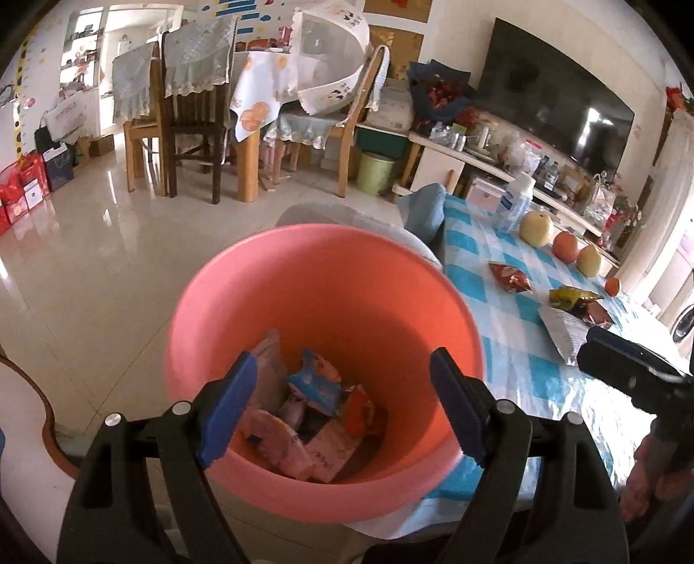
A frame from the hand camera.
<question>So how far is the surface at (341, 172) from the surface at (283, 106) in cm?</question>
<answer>They're about 48.9 centimetres apart.</answer>
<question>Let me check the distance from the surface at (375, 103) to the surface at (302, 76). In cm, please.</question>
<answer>Best guess: 45.5 centimetres.</answer>
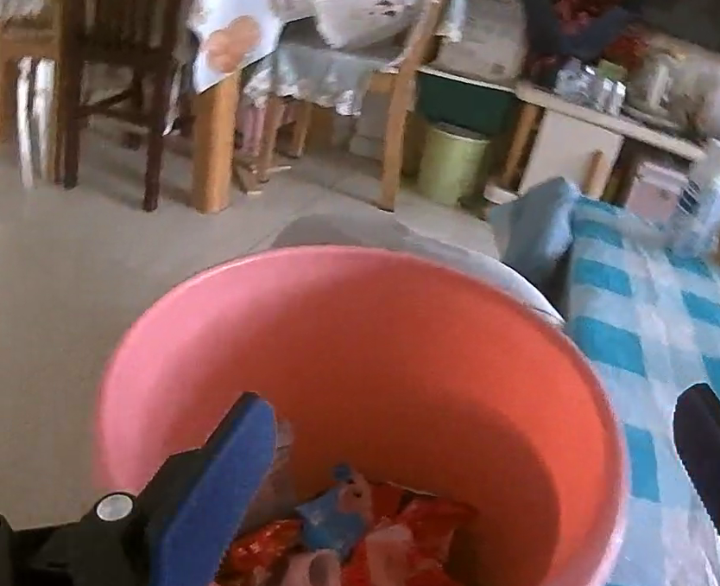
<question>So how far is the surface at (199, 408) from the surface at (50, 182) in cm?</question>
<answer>They're about 150.6 centimetres apart.</answer>
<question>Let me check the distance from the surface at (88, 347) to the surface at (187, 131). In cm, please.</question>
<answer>Best guess: 69.1 centimetres.</answer>
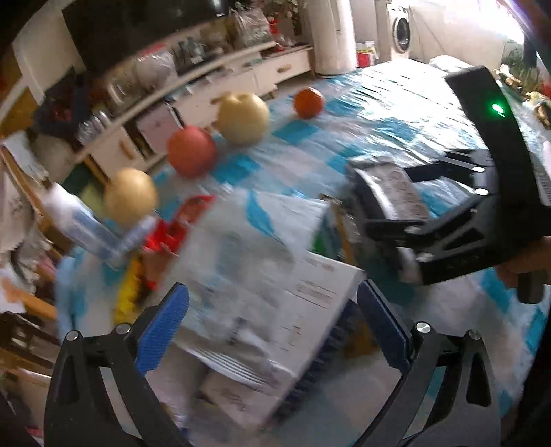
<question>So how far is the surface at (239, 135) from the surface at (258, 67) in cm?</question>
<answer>They're about 122.9 centimetres apart.</answer>
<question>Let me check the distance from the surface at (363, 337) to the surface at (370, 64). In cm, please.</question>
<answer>Best guess: 232.7 centimetres.</answer>
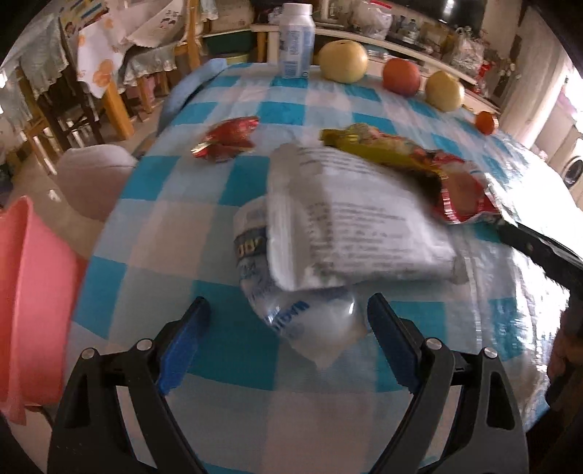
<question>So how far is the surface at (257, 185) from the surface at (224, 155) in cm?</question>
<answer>They're about 4.1 centimetres apart.</answer>
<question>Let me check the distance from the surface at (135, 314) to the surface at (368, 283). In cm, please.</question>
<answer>Best guess: 14.8 centimetres.</answer>
